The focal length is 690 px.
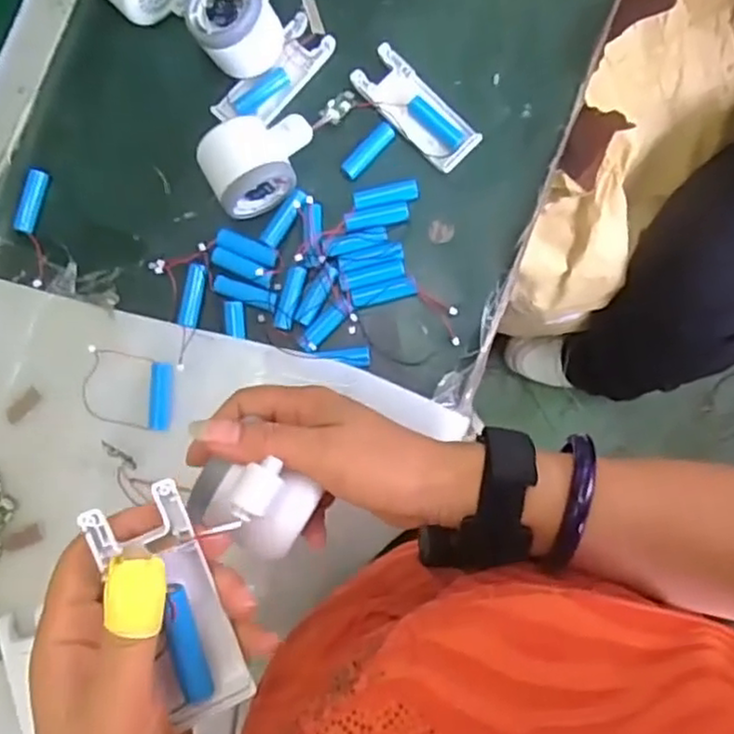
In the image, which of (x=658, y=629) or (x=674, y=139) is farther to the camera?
(x=674, y=139)

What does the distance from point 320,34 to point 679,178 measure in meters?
0.472

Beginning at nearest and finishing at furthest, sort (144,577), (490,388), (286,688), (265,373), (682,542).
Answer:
(144,577) < (682,542) < (286,688) < (265,373) < (490,388)

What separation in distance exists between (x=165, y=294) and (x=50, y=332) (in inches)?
3.59

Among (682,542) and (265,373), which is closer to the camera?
(682,542)

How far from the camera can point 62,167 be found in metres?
0.544

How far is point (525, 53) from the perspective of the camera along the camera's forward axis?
0.527 meters

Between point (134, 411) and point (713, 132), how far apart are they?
68.7 centimetres

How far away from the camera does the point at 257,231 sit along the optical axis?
52.9 centimetres

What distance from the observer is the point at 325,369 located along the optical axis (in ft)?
1.656

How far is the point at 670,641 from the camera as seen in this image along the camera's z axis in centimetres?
21.0

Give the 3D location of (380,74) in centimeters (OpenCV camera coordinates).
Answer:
(1.0, -22.4, 52.6)

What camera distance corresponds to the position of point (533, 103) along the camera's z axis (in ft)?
1.734

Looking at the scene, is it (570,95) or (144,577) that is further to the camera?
(570,95)

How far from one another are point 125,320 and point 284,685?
291 mm

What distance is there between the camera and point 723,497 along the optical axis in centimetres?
30.9

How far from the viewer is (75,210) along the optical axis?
0.544 metres

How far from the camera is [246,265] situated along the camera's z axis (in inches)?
20.66

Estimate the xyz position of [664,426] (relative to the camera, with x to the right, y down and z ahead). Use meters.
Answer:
(0.505, 0.100, 1.165)

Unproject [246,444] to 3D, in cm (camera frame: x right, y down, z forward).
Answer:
(-5.4, 3.5, 30.7)

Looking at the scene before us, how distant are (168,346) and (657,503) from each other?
34.5 cm

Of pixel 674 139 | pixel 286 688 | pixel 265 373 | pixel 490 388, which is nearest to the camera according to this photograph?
pixel 286 688

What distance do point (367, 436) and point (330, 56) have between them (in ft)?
1.165
